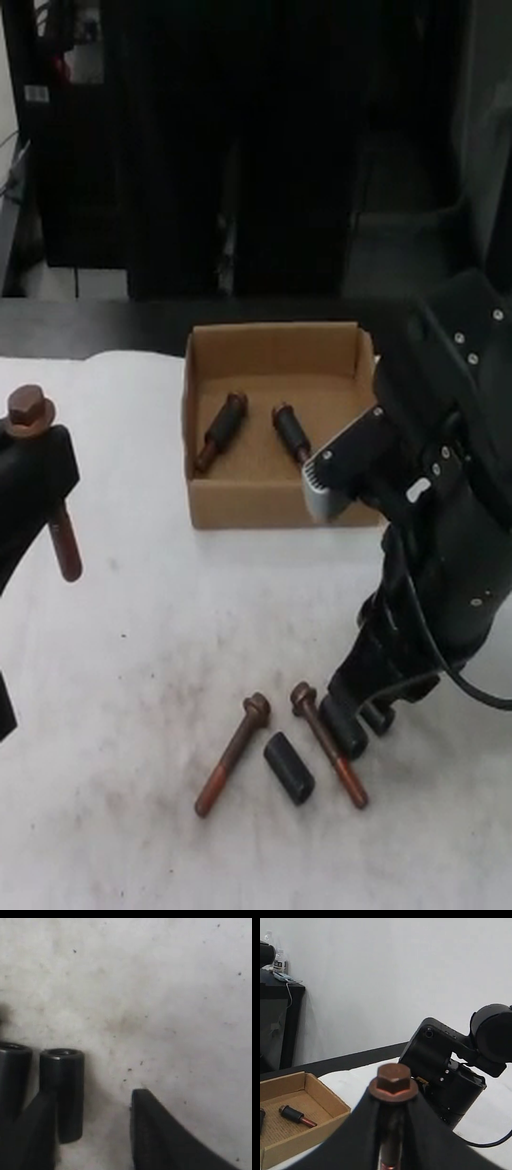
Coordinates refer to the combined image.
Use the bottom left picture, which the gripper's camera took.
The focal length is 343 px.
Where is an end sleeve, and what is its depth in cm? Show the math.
Location: (62, 1093)
Edge pixels: (62, 1048), (62, 1143)
Size in pixels = 1143 − 1048 = 95 px
Actual size ≈ 3.6 cm
Distance from the camera = focal length × actual size / size in pixels = 343 × 3.6 / 95 = 13.0 cm
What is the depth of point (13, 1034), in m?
0.143
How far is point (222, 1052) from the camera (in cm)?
14.1
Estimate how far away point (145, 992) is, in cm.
14.1
